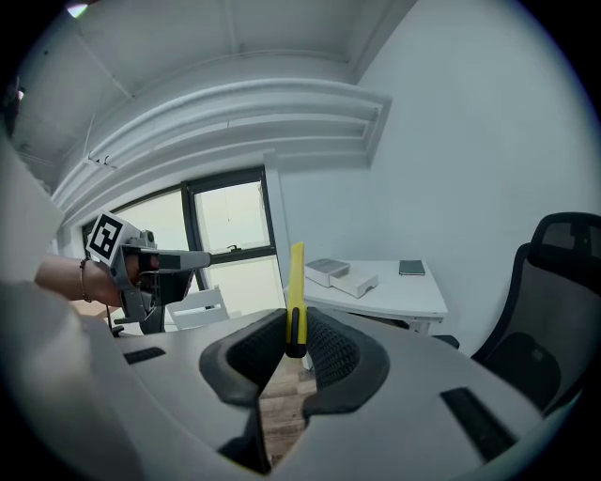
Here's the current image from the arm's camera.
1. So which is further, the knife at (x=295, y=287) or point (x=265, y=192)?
Point (x=265, y=192).
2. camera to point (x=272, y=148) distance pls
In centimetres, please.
110.8cm.
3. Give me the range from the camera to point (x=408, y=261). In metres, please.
0.836m.
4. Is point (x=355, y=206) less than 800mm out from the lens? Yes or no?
No.
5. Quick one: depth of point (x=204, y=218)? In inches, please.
53.5in.
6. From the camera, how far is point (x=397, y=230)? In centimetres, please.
107.5cm.
